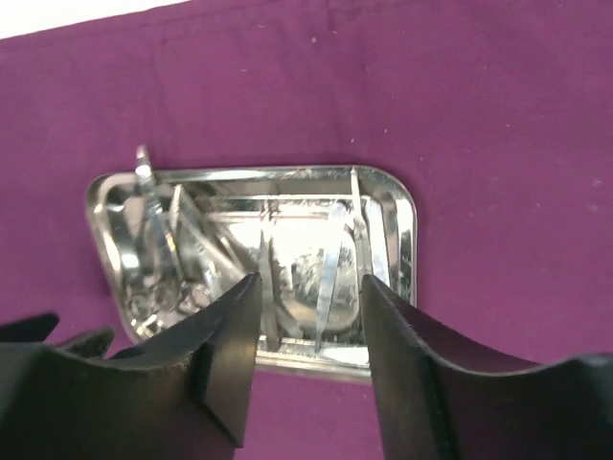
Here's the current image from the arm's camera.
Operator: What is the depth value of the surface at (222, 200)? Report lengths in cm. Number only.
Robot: 26
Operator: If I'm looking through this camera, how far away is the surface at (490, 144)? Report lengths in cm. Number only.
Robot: 20
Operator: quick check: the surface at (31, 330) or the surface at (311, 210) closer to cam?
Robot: surface at (311, 210)
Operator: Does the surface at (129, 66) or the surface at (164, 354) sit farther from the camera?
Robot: surface at (129, 66)
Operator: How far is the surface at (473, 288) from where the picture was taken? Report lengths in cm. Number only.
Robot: 24
